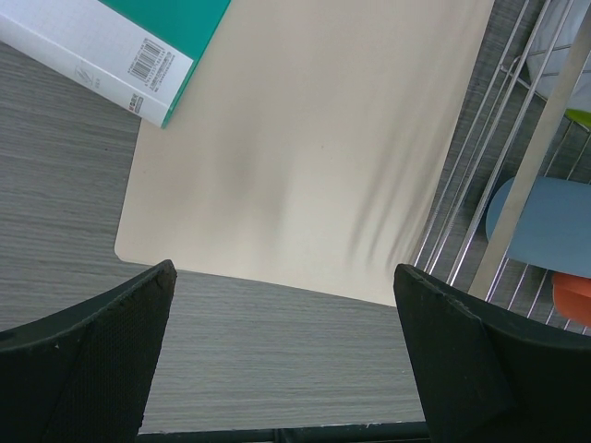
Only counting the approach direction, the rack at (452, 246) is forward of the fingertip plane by 121 millimetres.
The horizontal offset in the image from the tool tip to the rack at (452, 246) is 154 millimetres to the right.
